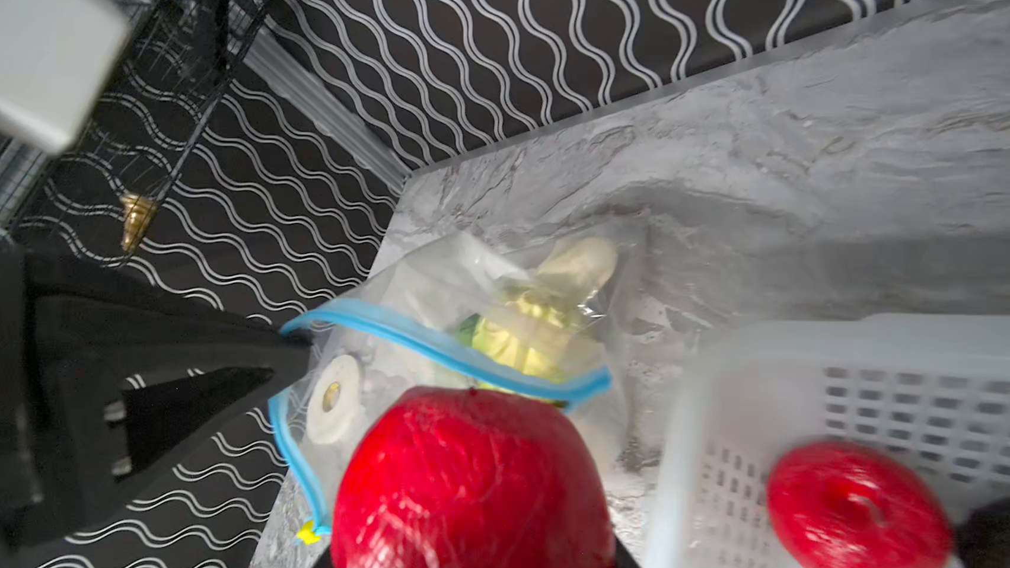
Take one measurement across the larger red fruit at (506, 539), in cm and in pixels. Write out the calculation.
Actual size ≈ 5.1 cm
Opposite edges: (332, 539), (614, 539)
Size in pixels = 614 - 332 = 282 px
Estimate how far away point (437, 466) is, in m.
0.07
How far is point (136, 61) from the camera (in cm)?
49.6
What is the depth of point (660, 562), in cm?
16.5
